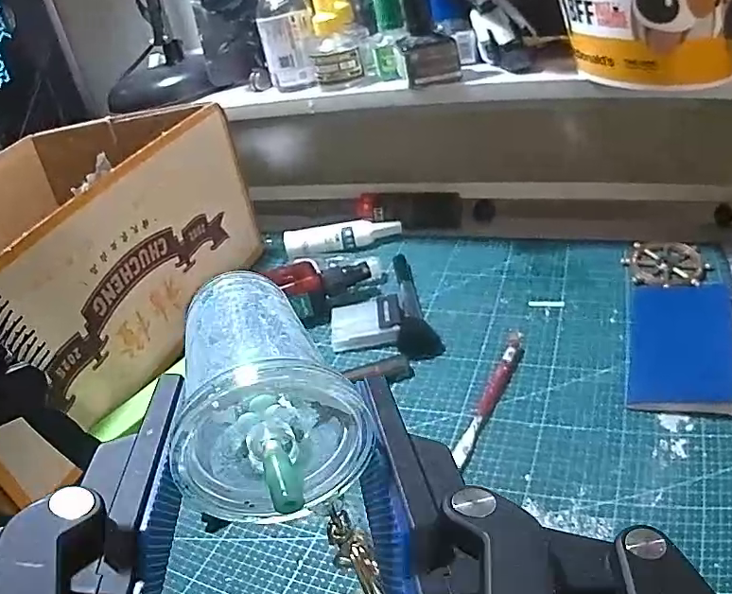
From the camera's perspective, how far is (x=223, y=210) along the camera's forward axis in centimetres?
49.0

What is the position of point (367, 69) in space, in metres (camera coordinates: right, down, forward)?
(0.005, -0.186, 0.455)

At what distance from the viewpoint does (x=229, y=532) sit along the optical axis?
298 millimetres

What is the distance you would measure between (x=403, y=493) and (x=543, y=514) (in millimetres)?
230

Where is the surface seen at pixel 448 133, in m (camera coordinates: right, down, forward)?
(0.081, -0.153, 0.538)

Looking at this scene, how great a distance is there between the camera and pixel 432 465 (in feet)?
0.297

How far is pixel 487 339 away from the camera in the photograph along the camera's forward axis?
1.308 feet

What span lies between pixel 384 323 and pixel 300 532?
168 millimetres

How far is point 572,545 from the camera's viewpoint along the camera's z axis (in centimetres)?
7.7

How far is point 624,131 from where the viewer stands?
475mm

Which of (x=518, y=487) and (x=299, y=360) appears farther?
(x=518, y=487)

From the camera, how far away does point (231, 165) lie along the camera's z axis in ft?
1.632

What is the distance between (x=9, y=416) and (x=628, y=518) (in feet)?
0.927

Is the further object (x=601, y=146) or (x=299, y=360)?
(x=601, y=146)

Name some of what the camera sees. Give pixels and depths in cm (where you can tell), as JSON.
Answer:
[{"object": "box", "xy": [132, 243], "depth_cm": 38.3}, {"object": "clear plastic jar", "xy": [265, 394]}, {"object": "keychain", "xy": [369, 574]}, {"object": "red pen", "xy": [492, 385], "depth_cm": 35.8}]

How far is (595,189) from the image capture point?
491 millimetres

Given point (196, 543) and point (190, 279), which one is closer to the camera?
point (196, 543)

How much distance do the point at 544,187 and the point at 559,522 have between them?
1.066ft
